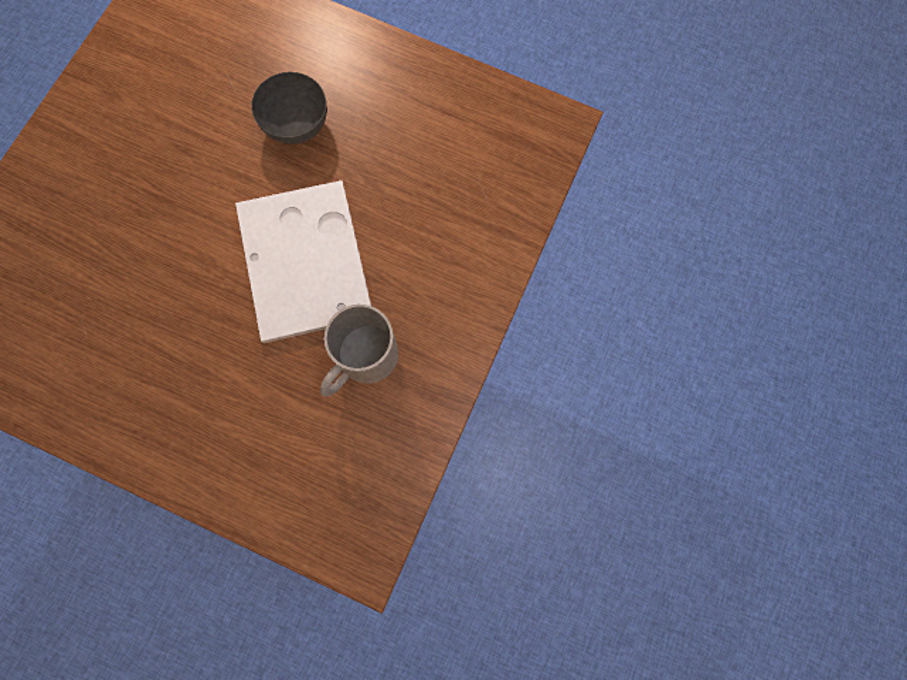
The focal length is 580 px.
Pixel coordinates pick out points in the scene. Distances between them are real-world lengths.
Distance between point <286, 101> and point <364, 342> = 35.5 centimeters
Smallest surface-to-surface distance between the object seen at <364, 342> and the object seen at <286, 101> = 25.2 centimeters
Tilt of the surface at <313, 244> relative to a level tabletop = 0 deg
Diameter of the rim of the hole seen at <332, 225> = 3.8 centimeters
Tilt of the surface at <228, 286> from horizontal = 0 deg
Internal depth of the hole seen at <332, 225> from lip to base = 0.5 centimeters
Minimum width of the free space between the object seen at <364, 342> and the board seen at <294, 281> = 0.6 centimeters
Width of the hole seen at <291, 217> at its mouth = 2.9 centimeters
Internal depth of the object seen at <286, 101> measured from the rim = 4.3 centimeters
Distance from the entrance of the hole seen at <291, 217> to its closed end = 0.4 centimeters
